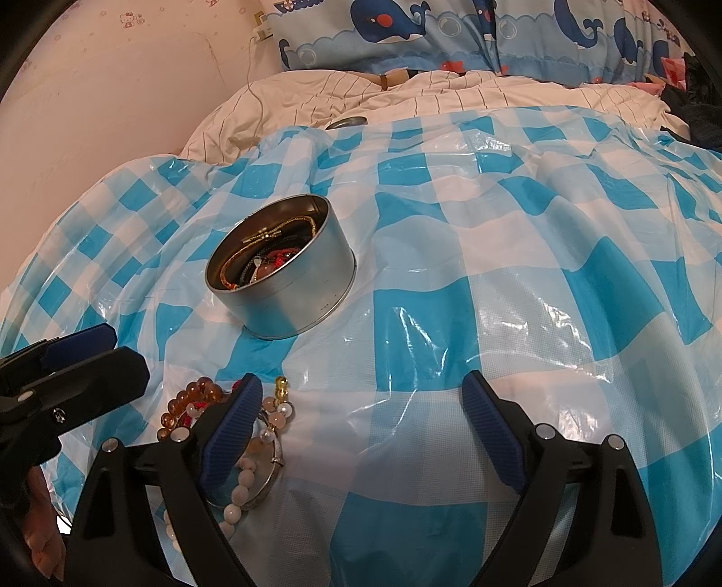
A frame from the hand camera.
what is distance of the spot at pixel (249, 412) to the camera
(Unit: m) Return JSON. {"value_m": 0.094}
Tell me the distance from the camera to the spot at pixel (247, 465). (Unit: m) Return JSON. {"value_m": 0.108}
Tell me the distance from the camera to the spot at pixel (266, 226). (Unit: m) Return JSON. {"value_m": 0.212}
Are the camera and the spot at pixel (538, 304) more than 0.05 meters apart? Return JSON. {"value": true}
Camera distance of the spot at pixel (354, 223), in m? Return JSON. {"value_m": 0.220}
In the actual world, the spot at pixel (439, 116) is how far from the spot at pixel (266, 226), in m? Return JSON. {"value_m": 0.432}
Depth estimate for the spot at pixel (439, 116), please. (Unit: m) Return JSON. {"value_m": 0.433}
